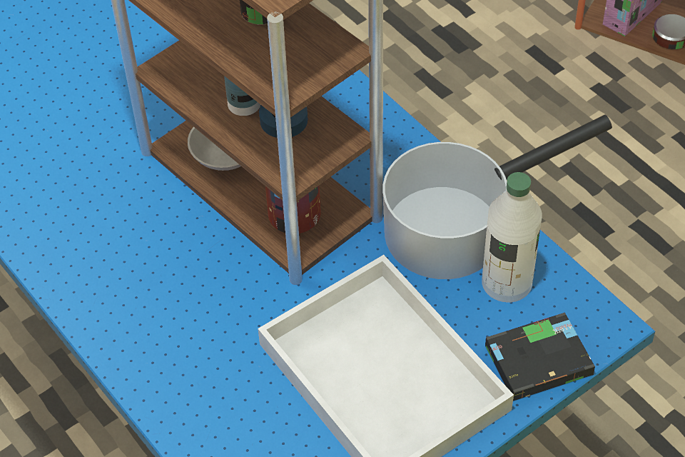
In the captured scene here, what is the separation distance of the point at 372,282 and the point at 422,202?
0.518ft

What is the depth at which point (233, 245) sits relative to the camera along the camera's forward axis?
6.492 ft

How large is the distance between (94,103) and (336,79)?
572 mm

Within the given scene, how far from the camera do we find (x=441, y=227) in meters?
1.986

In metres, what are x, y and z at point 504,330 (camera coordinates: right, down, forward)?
(0.215, 0.136, 1.881)

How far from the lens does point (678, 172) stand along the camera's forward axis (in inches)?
115.79

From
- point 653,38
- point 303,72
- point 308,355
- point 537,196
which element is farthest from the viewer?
point 653,38

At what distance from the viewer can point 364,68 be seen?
314.9 centimetres

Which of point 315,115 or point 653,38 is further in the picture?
point 653,38

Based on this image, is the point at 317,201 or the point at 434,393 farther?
the point at 317,201

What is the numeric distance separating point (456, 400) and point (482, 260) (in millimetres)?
217

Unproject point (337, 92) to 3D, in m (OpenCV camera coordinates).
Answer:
(-0.007, -0.208, 2.158)

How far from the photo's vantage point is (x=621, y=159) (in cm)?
296.6

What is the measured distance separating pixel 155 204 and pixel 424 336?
44.4cm

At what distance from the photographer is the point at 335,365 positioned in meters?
1.849

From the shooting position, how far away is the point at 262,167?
1.842m

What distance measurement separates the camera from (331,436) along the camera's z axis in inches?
70.33
